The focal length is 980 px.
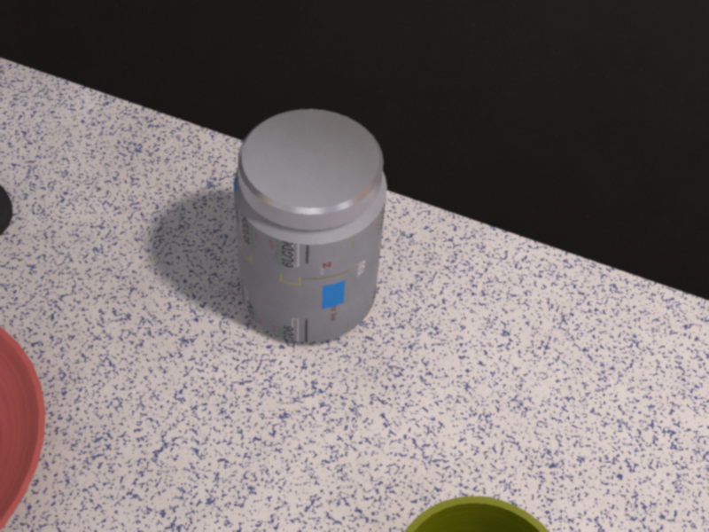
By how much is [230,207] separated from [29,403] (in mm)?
172

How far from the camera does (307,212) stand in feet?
1.465

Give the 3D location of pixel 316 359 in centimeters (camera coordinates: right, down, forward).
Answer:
(-2.0, 5.0, 52.4)

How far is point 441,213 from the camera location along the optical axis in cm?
59.2

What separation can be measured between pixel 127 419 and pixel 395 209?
0.202 meters

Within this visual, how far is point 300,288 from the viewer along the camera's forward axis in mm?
486

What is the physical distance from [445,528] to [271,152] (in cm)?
19.1

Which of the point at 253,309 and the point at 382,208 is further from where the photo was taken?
the point at 253,309

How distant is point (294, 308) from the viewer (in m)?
0.499

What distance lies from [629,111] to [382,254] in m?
0.381

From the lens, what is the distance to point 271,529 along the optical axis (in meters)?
0.464

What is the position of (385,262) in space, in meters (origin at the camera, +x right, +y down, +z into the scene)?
(0.018, -0.002, 0.566)

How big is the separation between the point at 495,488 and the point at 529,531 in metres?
0.101

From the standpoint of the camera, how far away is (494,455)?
49.4 cm

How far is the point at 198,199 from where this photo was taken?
590 mm

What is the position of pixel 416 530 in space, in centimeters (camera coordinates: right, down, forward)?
(2.3, 10.1, 37.6)

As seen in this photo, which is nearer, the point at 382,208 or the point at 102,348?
the point at 382,208

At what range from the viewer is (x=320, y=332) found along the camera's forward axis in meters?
0.517

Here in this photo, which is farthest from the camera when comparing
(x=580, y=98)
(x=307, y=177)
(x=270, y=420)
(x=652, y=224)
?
(x=652, y=224)

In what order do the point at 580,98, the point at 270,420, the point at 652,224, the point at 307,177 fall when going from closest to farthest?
the point at 307,177
the point at 270,420
the point at 580,98
the point at 652,224

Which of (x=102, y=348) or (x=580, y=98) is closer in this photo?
(x=102, y=348)

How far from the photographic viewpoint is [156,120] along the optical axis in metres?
0.630

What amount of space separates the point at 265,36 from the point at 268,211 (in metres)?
0.547
